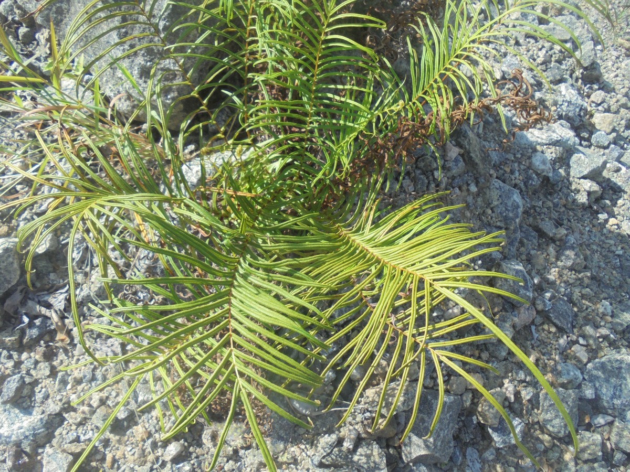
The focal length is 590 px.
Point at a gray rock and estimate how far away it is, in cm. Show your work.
Pixel: (439, 435)
Endpoints: (419, 461), (447, 394)
Apparent size = √((447 − 419)² + (461 − 394)²) = 73 px
Physical size ≈ 9.5 cm
Depth = focal length × physical size / apparent size = 590 × 9.5 / 73 = 76.8 cm
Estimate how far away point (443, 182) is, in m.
0.932
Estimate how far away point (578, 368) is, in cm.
86.0
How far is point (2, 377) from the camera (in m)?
0.832
